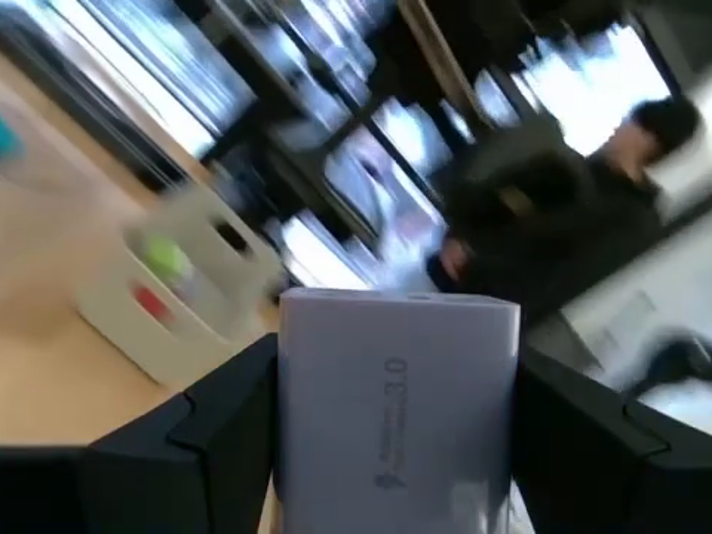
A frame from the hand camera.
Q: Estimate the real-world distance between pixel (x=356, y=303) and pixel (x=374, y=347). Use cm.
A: 0.9 cm
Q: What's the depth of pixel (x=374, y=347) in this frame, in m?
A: 0.086 m
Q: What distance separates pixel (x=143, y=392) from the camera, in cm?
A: 39.2 cm
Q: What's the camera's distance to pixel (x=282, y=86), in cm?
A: 92.4 cm
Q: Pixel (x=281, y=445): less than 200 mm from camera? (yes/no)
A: yes
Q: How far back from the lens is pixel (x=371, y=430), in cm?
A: 8.6 cm
